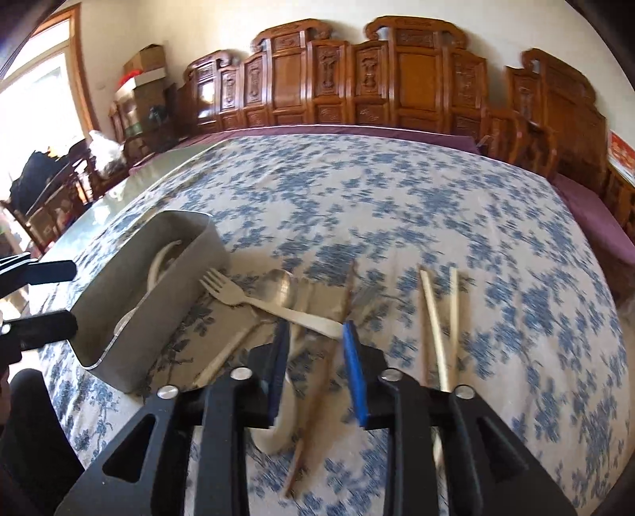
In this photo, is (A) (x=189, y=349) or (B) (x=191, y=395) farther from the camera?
(A) (x=189, y=349)

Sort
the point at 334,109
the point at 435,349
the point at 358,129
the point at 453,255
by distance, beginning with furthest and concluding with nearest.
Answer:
the point at 334,109
the point at 358,129
the point at 453,255
the point at 435,349

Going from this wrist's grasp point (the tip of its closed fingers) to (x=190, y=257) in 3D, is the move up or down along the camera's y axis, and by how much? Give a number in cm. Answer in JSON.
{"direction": "up", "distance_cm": 4.7}

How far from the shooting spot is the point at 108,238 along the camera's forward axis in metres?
0.374

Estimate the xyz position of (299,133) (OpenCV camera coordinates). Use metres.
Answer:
(-0.077, -0.643, 1.042)

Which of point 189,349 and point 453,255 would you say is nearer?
point 189,349

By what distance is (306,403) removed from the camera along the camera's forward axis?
156mm

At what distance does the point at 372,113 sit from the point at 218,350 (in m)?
1.244

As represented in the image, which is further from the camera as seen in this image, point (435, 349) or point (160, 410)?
point (435, 349)

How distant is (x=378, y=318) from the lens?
0.201 meters

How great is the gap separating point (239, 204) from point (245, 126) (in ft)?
4.327

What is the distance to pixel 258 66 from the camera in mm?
1087

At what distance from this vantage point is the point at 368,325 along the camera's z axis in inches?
7.73

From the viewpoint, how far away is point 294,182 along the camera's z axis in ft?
1.291

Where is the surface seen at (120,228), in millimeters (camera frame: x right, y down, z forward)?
(-413, -83, 389)

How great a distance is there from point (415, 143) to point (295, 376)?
1.875 feet

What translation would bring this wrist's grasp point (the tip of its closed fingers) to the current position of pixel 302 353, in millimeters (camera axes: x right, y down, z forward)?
(-12, 31, 56)

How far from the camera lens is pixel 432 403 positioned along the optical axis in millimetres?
65

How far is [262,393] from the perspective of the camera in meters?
0.072

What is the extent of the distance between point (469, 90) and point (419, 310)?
47.41 inches

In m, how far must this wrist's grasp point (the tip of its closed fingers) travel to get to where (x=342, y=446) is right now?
0.084

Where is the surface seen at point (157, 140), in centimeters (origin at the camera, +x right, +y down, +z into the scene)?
(-122.0, -98.0, 140.2)

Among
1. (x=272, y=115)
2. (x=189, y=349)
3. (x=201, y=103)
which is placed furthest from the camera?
(x=201, y=103)

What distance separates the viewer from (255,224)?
1.046ft

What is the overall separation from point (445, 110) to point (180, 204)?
45.72 inches

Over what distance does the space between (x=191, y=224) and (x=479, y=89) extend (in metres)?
1.287

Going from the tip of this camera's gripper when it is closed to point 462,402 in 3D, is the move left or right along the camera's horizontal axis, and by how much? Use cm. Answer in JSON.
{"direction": "right", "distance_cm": 4.6}
